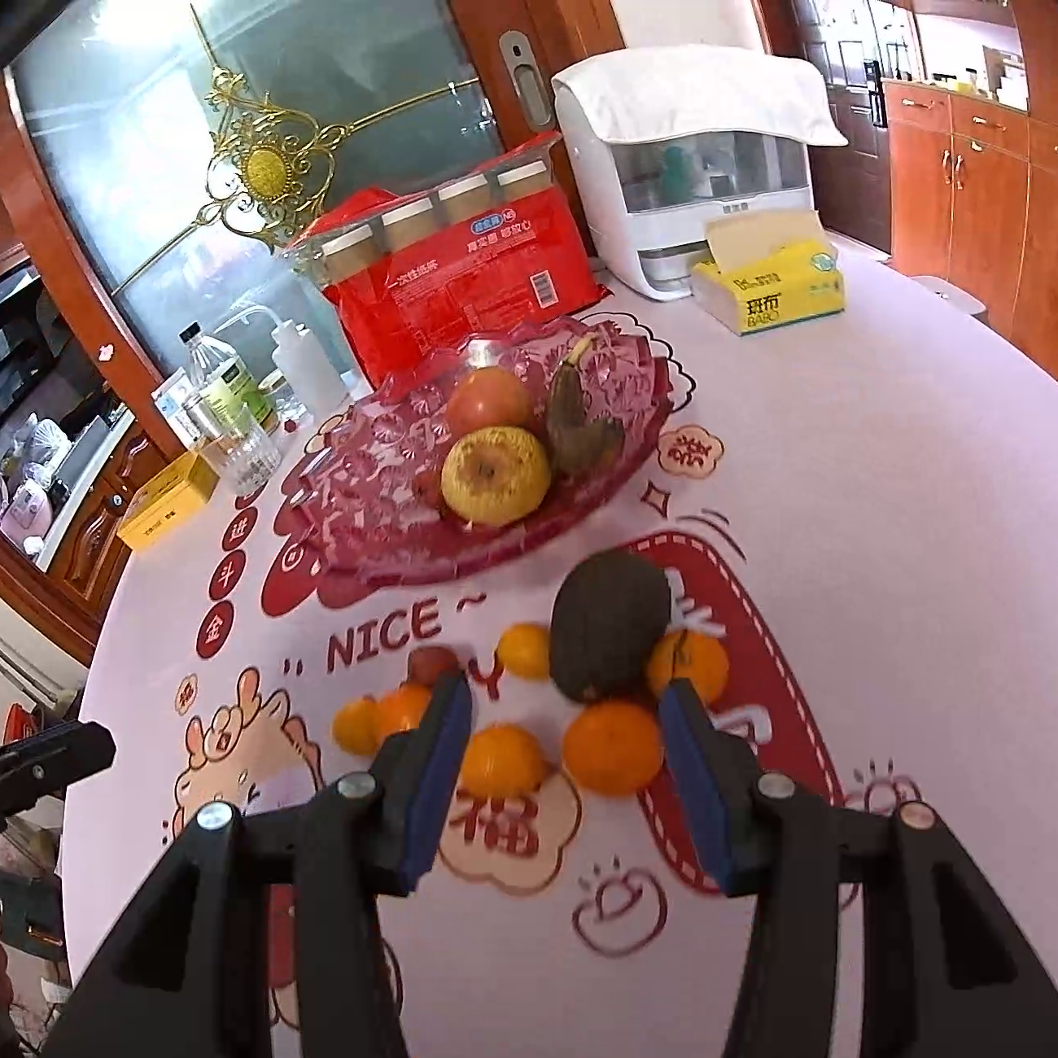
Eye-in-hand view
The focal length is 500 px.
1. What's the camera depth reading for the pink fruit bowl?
14.0 inches
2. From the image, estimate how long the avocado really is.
3.0 inches
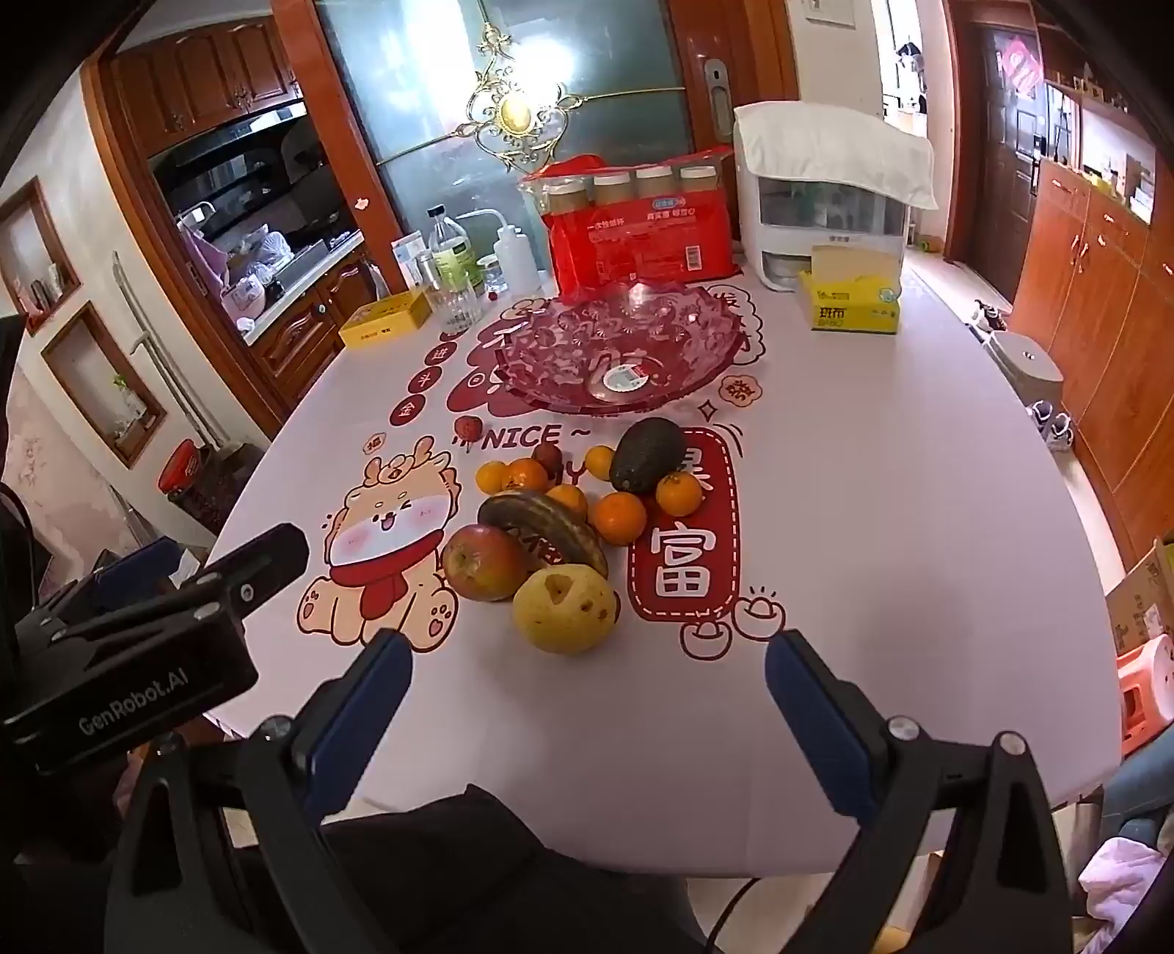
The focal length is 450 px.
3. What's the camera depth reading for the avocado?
15.0 inches
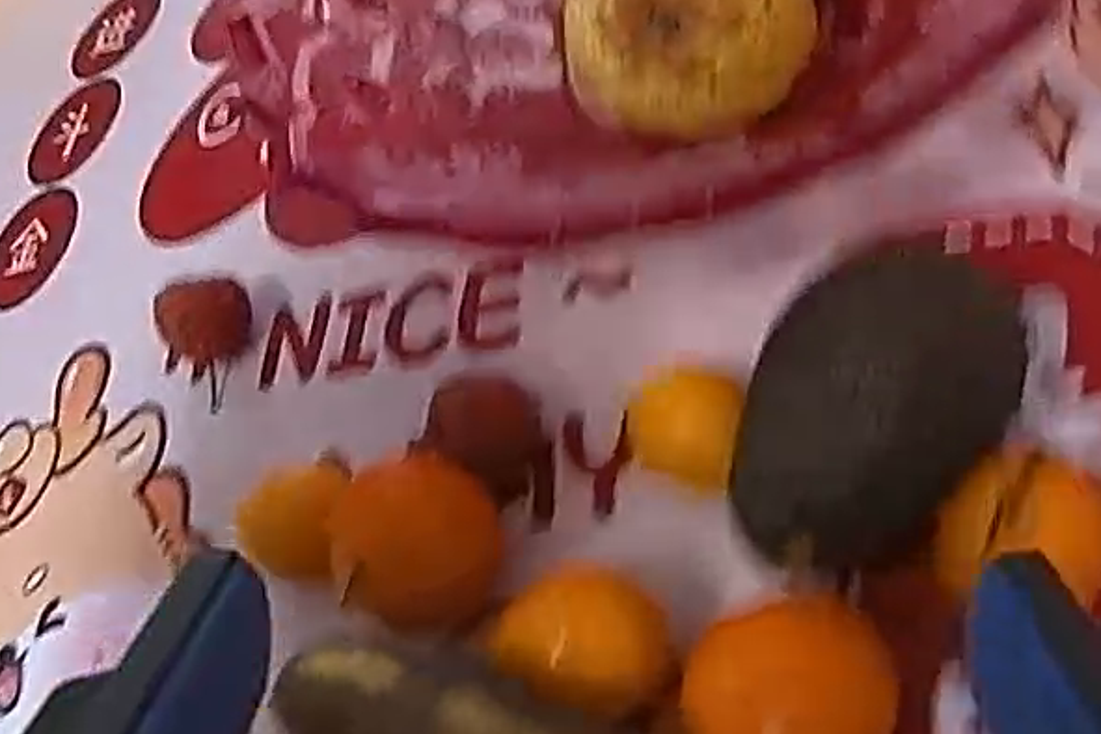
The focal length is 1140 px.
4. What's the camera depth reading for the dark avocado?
9.0 inches
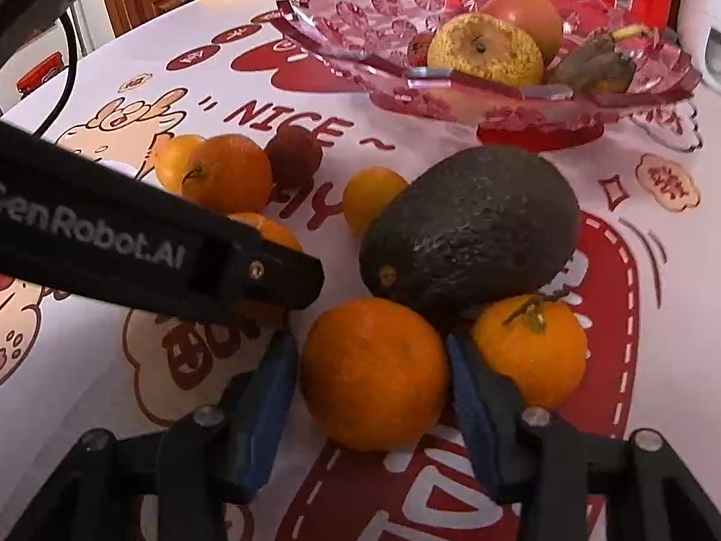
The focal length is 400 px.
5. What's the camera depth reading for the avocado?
4.6 inches
